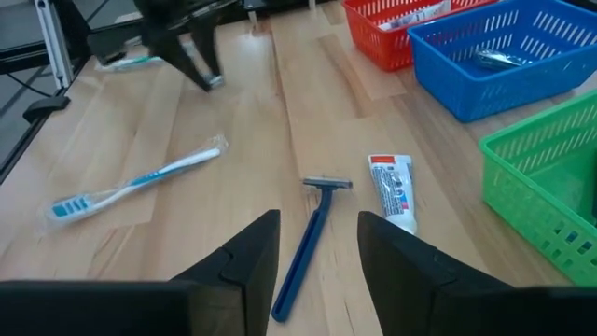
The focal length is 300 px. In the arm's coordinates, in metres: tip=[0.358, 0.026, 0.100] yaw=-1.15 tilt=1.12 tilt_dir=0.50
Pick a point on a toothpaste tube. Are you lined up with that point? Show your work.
Toothpaste tube: pixel (392, 191)
Where the gripper would land if lowered vertically: (343, 323)
Offset right in the picture: about 0.047 m
Offset up in the picture: about 0.086 m
Picture right, in the arm's axes = (cos(yaw), sin(yaw)) = (cos(-1.15), sin(-1.15)) = (0.408, -0.913)
Picture up, in the arm's axes = (-sin(yaw), cos(yaw)) = (0.913, 0.408)
Move = offset right * picture right + offset up * picture up = 0.047 * (0.408, -0.913) + 0.086 * (0.913, 0.408) = (0.098, -0.008) m
New position = tip + move = (0.358, 0.026) + (0.098, -0.008) = (0.456, 0.018) m
Length of the move = sqrt(0.098^2 + (-0.008)^2) = 0.098 m
Lined up (within 0.02 m)? 0.098 >= 0.02, so no
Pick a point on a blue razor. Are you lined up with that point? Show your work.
Blue razor: pixel (313, 235)
Where the gripper would land if lowered vertically: (343, 323)
Offset right in the picture: about -0.017 m
Offset up in the picture: about 0.062 m
Picture right, in the arm's axes = (cos(yaw), sin(yaw)) = (cos(-1.15), sin(-1.15)) = (0.408, -0.913)
Picture up, in the arm's axes = (-sin(yaw), cos(yaw)) = (0.913, 0.408)
Move = offset right * picture right + offset up * picture up = -0.017 * (0.408, -0.913) + 0.062 * (0.913, 0.408) = (0.050, 0.041) m
New position = tip + move = (0.358, 0.026) + (0.050, 0.041) = (0.408, 0.067) m
Length of the move = sqrt(0.050^2 + 0.041^2) = 0.065 m
Lined up (within 0.02 m)? 0.065 >= 0.02, so no
